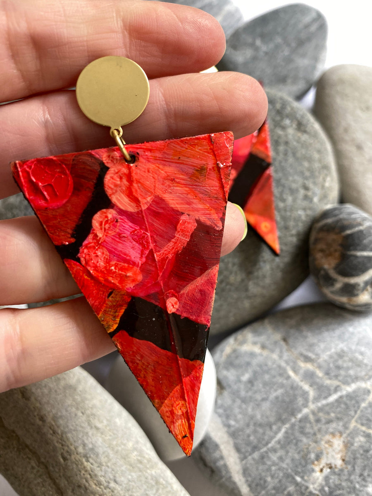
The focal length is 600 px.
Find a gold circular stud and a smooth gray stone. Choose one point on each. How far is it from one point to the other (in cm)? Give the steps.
Gold circular stud: at (112, 91), depth ≈ 13.1 cm
Smooth gray stone: at (294, 220), depth ≈ 18.2 cm
Gap in the image plane ≈ 5.5 cm
Depth gap = 18.2 - 13.1 = 5.1 cm
Total distance = √(gap in the image plane² + depth gap²) = √(5.5² + 5.1²) = 7.5 cm
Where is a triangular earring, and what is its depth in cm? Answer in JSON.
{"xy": [143, 250], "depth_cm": 12.8}
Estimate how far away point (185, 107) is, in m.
0.131
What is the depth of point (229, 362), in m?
0.176
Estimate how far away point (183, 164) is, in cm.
12.8
